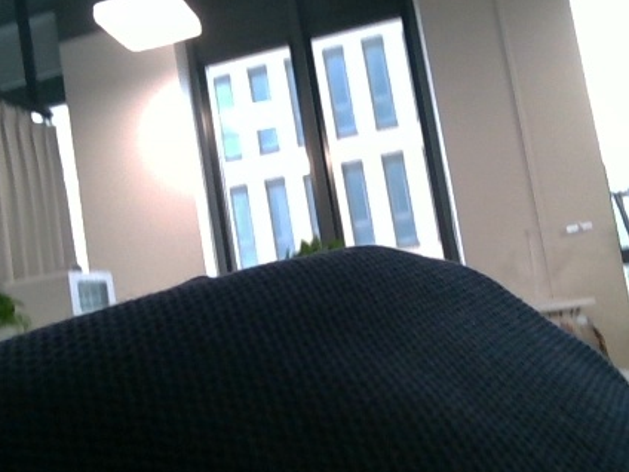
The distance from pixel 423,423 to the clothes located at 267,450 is 2 centimeters.
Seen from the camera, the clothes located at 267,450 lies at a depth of 7 centimeters.
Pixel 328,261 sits 8 centimeters from the camera.
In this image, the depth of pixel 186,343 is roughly 8 centimeters.
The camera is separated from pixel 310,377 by 7 centimeters.
